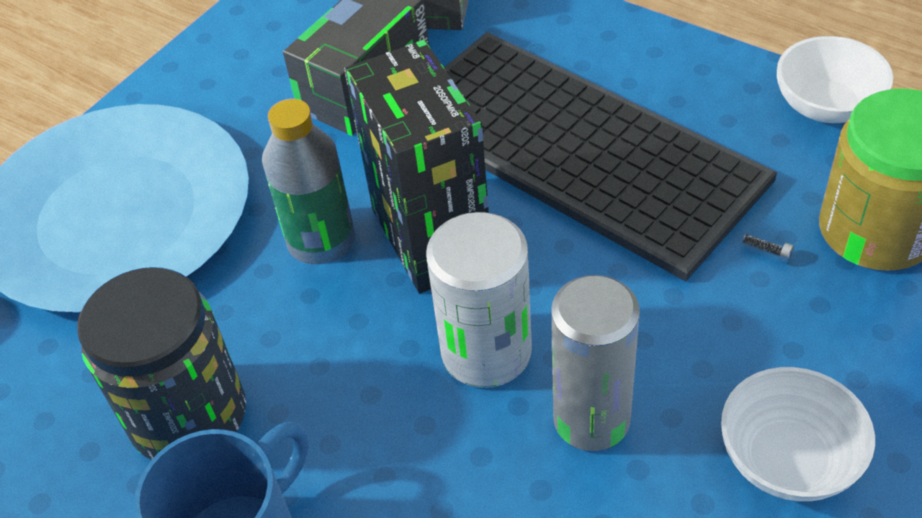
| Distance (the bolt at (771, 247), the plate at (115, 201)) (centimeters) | 53 |
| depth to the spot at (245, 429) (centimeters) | 81 |
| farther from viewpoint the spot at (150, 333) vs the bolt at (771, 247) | bolt at (771, 247) |
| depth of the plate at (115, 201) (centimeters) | 95 |
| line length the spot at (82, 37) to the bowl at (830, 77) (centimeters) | 157 |
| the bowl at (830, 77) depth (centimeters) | 98 |
